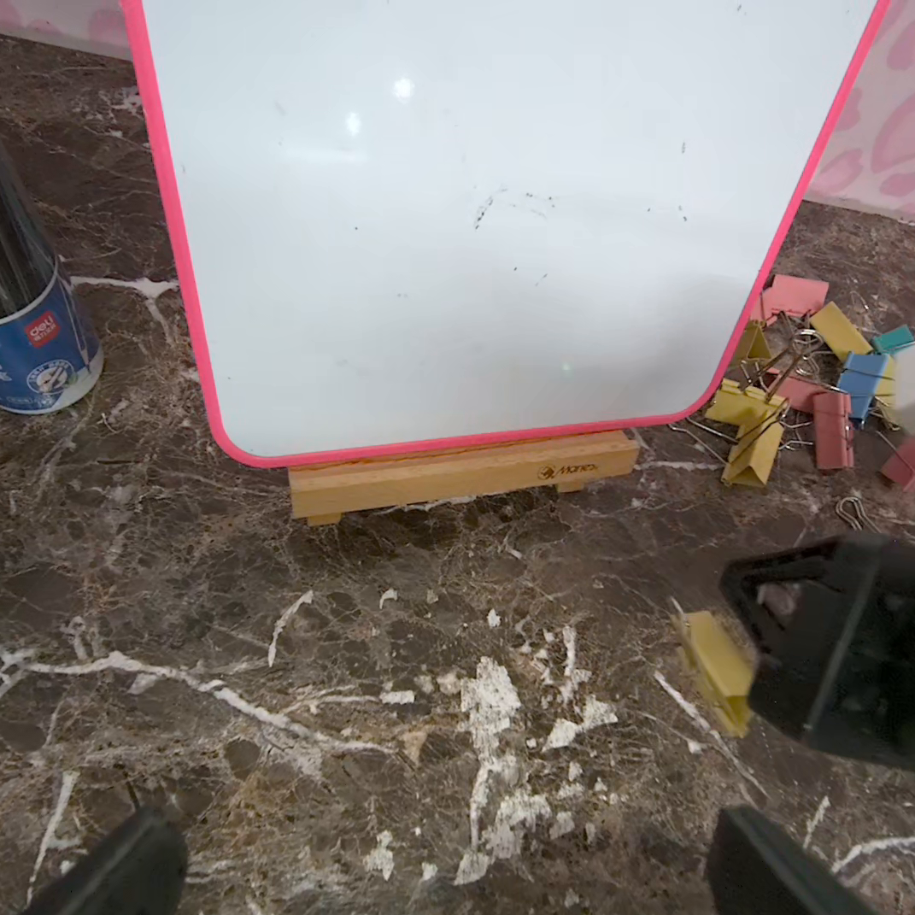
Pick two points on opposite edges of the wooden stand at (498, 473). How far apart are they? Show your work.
Real size ≈ 18.5 cm
Edge pixels: (292, 498), (636, 457)
Apparent size = √((636 - 292)² + (498 - 457)²) = 346 px
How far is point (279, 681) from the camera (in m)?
0.294
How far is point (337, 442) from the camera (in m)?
0.283
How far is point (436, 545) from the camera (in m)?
0.338
